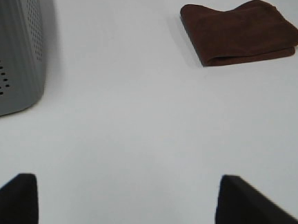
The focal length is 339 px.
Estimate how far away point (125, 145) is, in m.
0.434
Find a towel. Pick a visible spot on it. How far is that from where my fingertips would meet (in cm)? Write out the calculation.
Where the fingertips would meet: pixel (128, 199), depth ≈ 12.1 cm
Towel: pixel (241, 32), depth ≈ 57.6 cm
Forward = object depth - fingertip depth = 57.6 - 12.1 = 45.5 cm
Right of the fingertips ≈ 18.9 cm
Down from the fingertips ≈ -16.1 cm
Distance = √(forward² + right² + down²) = √(45.5² + 18.9² + (-16.1)²) = 51.8 cm
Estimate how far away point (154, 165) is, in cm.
41.5
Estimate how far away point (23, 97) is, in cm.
44.7
